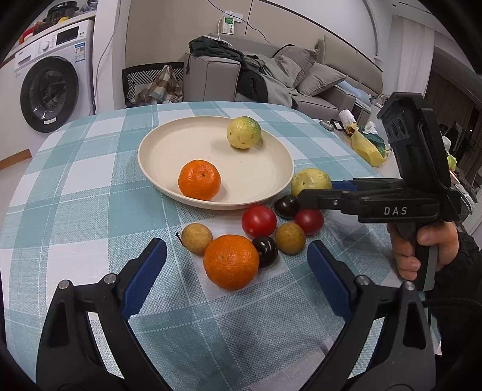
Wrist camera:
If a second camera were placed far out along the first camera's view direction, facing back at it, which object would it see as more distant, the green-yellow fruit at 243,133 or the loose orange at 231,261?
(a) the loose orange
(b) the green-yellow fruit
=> (a) the loose orange
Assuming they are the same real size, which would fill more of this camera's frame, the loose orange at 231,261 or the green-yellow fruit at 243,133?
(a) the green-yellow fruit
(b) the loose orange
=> (b) the loose orange
